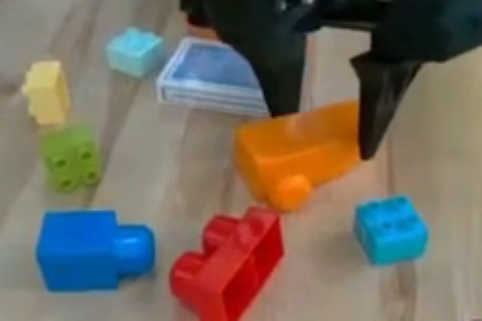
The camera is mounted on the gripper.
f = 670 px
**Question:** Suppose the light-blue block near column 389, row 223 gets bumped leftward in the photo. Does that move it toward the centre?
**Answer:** yes

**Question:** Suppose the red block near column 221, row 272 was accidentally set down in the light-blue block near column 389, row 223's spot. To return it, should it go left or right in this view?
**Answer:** left

